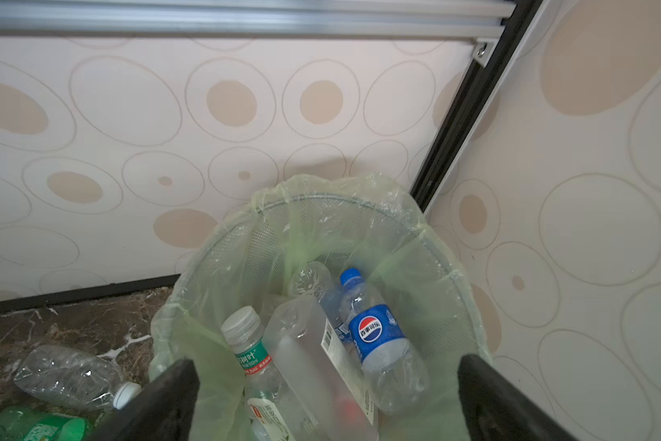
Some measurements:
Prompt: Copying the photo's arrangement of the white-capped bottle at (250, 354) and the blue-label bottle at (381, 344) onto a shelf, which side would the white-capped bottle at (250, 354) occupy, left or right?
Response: Left

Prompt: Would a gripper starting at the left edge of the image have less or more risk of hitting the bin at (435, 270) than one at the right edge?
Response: Less

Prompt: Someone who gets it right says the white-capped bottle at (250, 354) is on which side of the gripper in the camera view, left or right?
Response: Left

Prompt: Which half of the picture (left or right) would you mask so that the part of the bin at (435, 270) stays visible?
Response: Left

